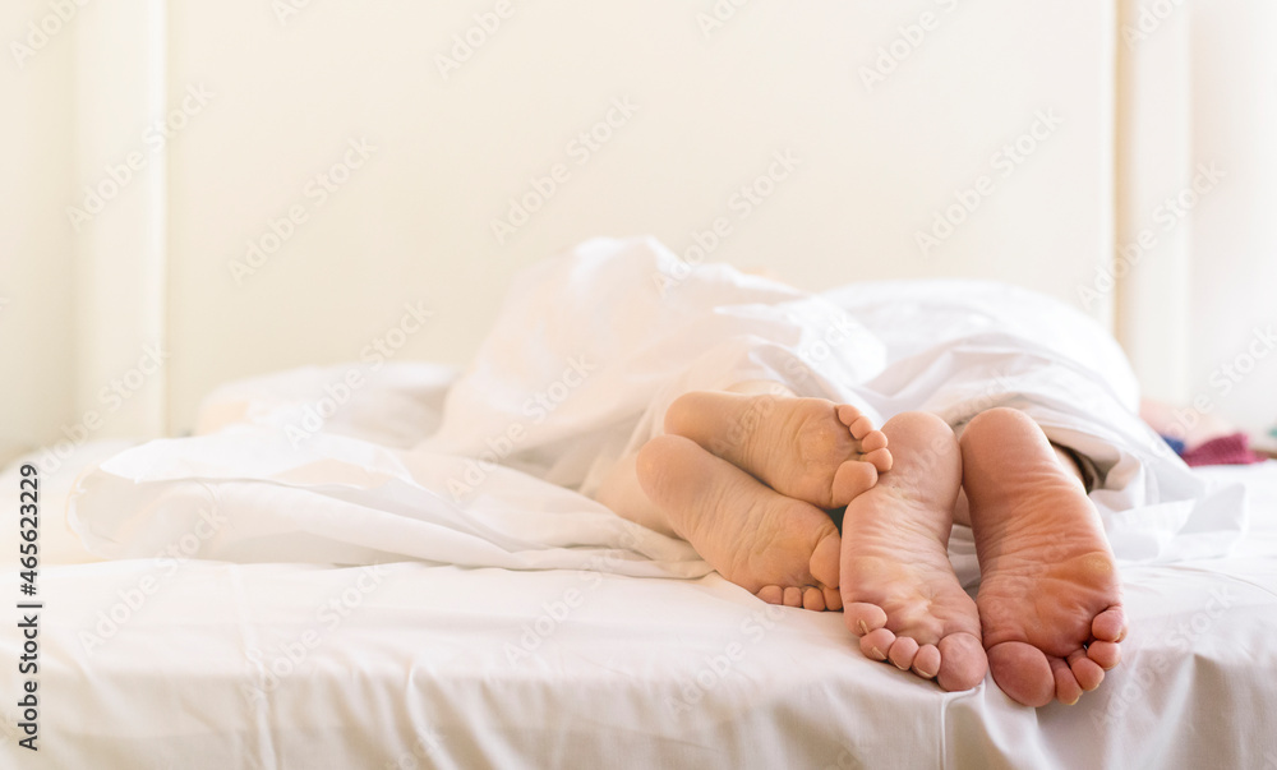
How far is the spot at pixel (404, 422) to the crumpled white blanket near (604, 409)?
38.4 cm

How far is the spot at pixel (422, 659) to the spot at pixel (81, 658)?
21.1 cm

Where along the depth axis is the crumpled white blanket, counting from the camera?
113.6 cm

